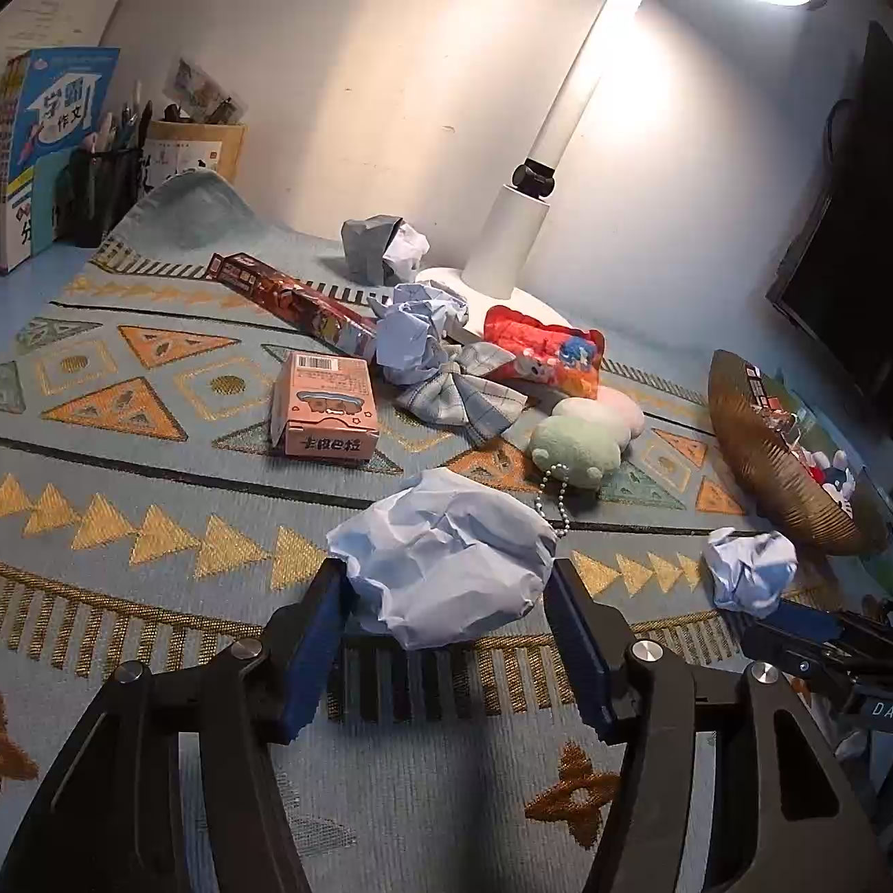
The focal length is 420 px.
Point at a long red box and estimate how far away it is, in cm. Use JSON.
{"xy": [290, 303], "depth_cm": 25.1}
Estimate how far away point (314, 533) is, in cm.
15.6
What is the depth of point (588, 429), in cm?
21.8
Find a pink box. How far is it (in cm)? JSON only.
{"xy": [325, 406], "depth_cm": 17.9}
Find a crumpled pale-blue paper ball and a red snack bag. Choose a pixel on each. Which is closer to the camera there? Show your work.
Crumpled pale-blue paper ball: pixel (445, 554), depth ~ 11.4 cm
Red snack bag: pixel (545, 351), depth ~ 26.6 cm
Compare the depths: 11.4 < 26.6
Answer: crumpled pale-blue paper ball
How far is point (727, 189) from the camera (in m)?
0.356
